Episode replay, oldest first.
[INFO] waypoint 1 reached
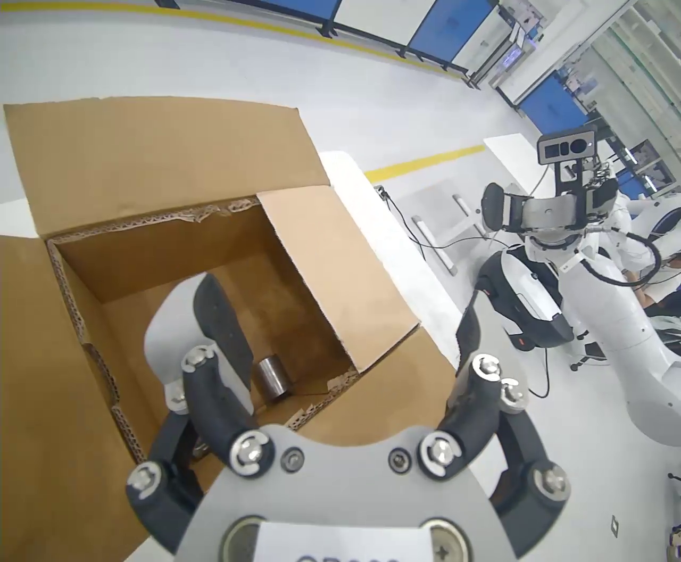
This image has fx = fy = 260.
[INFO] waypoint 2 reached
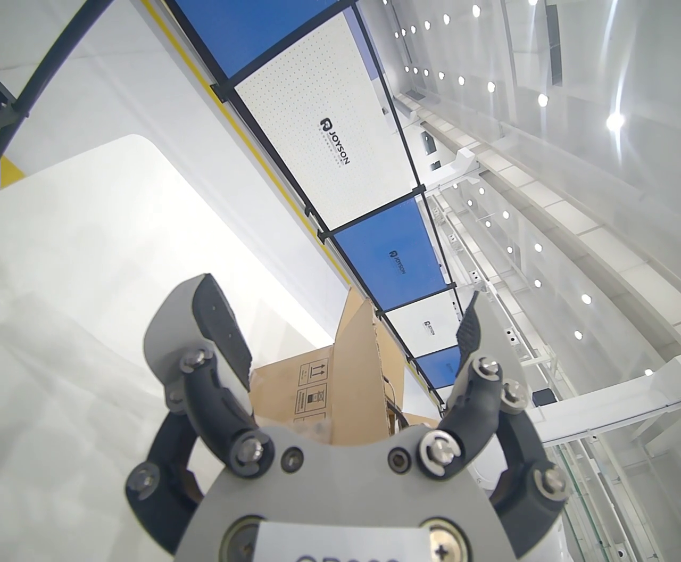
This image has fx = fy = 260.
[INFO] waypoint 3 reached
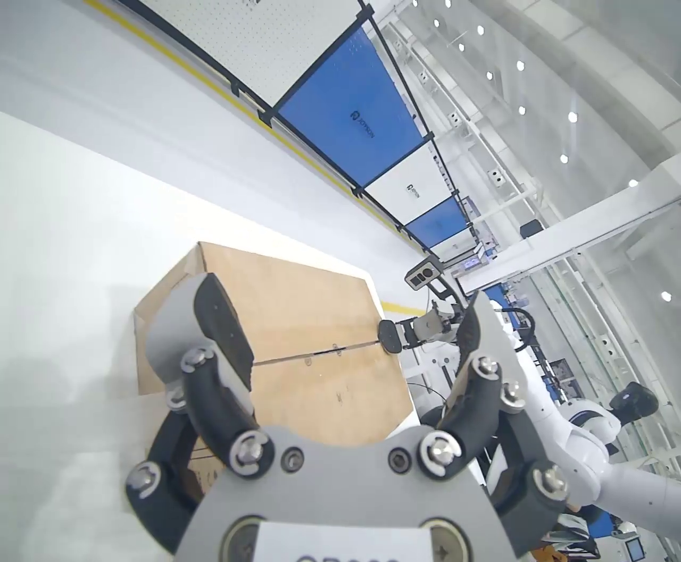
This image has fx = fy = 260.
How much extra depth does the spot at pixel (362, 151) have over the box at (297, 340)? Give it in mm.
About 2546 millimetres.

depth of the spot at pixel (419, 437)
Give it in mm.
About 61 millimetres.

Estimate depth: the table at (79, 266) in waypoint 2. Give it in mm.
About 258 millimetres.

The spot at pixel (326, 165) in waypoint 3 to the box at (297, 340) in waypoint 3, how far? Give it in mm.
About 3011 millimetres.

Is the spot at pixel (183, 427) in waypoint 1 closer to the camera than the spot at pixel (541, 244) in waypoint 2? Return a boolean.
True

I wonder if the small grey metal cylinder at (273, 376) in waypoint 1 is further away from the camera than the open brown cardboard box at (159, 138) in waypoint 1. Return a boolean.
True

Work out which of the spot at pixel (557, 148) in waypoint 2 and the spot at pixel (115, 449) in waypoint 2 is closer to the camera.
The spot at pixel (115, 449) in waypoint 2.

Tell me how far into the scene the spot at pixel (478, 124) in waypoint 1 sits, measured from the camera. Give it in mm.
About 3520 millimetres.

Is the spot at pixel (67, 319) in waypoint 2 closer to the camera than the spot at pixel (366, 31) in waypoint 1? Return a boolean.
True

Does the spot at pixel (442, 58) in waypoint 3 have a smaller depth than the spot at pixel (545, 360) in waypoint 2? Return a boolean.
True

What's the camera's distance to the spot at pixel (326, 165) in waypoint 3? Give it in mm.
About 2919 millimetres.

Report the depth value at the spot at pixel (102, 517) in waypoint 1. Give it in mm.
About 132 millimetres.

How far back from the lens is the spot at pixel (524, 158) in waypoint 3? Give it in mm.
About 5248 millimetres.

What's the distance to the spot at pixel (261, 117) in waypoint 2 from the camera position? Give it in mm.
About 2012 millimetres.

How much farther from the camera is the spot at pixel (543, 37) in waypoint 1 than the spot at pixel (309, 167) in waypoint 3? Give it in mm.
1432 millimetres.

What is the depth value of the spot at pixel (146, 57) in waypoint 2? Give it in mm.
About 1278 millimetres.

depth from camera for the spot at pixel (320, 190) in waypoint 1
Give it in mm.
About 342 millimetres.

